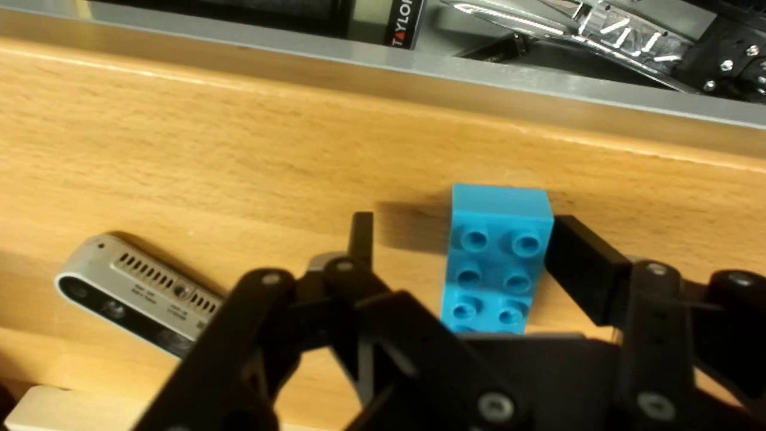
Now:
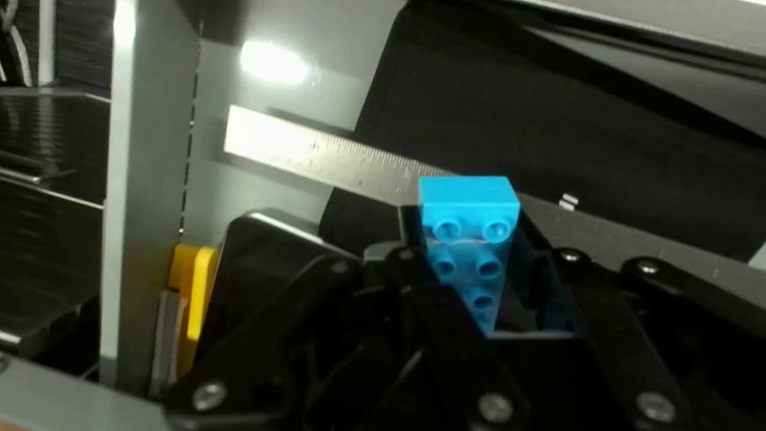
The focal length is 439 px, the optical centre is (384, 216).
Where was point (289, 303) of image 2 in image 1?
on the gripper
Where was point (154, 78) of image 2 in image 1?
out of view
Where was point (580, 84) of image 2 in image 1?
out of view
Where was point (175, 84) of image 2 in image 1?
out of view
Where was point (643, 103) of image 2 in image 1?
out of view
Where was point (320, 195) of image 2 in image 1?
out of view
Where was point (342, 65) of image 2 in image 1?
out of view
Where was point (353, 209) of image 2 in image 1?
out of view
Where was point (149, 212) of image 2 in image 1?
out of view
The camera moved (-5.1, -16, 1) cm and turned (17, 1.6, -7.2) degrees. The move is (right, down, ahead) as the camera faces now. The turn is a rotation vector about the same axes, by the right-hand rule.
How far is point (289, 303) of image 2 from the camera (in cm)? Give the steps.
In image 1: it moves with the camera, so can't triangulate
Estimated depth ≈ 10.3 cm
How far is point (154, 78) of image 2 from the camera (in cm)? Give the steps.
In image 1: out of view, so can't triangulate
Estimated depth ≈ 22.8 cm
